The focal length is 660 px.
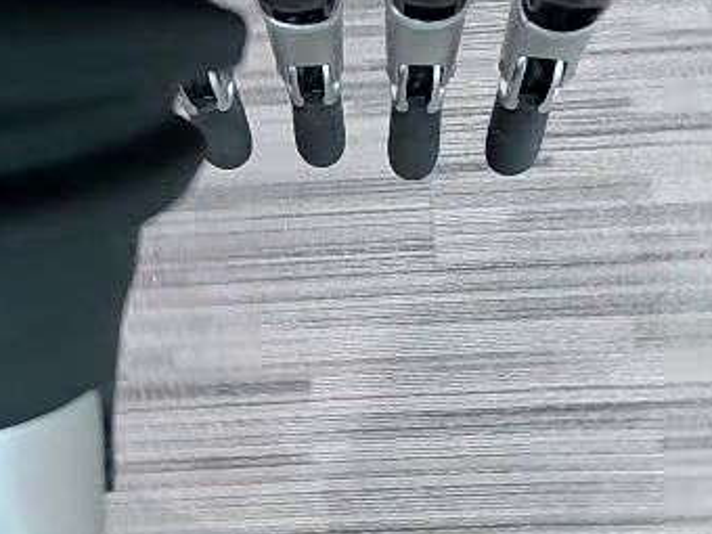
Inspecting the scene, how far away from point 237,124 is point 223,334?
514mm

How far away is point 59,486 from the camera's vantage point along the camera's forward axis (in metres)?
0.075

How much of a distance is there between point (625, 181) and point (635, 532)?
0.344 m

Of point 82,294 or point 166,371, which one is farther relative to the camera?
point 166,371

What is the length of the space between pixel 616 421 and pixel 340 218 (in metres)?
0.333

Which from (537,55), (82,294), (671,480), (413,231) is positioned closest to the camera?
(82,294)

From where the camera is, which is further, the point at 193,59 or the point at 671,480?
the point at 671,480

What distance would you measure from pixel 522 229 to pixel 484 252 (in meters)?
0.046

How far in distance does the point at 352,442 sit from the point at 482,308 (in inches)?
7.13

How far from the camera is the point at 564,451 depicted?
59.2 cm

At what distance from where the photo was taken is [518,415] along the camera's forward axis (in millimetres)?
606

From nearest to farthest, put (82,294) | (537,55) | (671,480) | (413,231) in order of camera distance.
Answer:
(82,294)
(537,55)
(671,480)
(413,231)

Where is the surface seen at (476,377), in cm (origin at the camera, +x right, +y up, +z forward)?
(11.4, -10.6, 62.1)

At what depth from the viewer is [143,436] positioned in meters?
0.627

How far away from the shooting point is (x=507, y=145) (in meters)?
0.171

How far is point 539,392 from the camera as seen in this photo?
613 mm

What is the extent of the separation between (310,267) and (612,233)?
0.305 meters

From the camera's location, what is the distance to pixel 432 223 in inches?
26.89

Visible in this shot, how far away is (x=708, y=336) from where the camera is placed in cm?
62.2

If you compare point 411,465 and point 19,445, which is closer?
point 19,445

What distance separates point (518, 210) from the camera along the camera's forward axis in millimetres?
681

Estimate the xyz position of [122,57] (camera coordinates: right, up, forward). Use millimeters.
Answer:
(-20, 18, 59)

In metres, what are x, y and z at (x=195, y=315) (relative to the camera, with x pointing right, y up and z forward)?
(-0.161, -0.049, 0.667)
